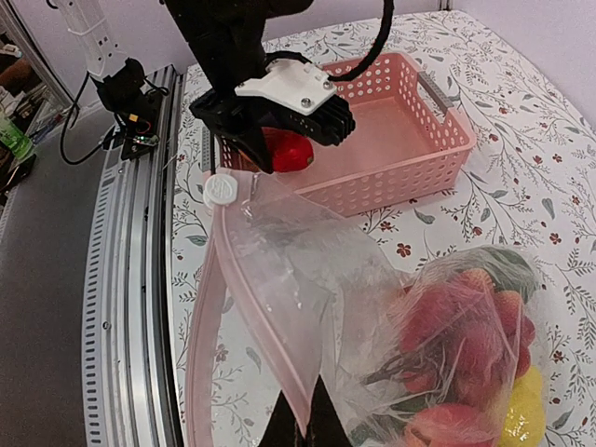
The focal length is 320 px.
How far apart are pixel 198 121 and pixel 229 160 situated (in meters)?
0.20

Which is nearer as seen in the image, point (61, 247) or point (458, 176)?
point (458, 176)

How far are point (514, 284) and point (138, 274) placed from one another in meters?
0.44

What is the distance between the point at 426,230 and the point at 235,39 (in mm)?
276

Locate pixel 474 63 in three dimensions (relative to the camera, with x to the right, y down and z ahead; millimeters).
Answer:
(330, -297, 484)

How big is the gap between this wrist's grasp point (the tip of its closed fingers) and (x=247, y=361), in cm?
23.6

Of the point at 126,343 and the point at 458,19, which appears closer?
the point at 126,343

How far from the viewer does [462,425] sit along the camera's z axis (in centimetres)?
18.0

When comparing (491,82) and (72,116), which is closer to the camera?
(491,82)

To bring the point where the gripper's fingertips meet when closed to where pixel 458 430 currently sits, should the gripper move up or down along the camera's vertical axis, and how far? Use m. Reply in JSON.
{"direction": "down", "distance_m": 0.103}

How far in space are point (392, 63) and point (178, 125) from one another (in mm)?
381

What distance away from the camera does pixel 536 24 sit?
40.9 cm

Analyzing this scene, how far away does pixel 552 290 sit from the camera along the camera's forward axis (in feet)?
0.89

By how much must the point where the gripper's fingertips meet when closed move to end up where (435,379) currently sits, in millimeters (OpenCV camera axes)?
(106, 72, 120)

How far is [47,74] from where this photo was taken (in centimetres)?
56.0

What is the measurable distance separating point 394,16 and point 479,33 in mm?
203

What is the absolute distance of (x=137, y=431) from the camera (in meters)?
0.27

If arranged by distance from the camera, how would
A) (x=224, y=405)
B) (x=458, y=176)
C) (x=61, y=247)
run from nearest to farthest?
(x=224, y=405), (x=458, y=176), (x=61, y=247)

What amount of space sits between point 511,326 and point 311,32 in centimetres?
67.6

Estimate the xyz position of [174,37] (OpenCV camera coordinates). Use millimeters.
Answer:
(-295, -434, 624)

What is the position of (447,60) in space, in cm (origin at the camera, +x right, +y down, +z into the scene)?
(27.9, -30.4, 50.0)

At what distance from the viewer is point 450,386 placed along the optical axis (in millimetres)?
204

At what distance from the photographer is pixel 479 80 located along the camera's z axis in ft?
1.50

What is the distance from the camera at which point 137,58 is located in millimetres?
640

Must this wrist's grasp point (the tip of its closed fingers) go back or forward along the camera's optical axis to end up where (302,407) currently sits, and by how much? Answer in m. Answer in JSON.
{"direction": "back", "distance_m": 0.022}

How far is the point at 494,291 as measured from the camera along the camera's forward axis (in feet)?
0.77

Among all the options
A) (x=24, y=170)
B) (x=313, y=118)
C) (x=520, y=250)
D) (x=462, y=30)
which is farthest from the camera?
(x=24, y=170)
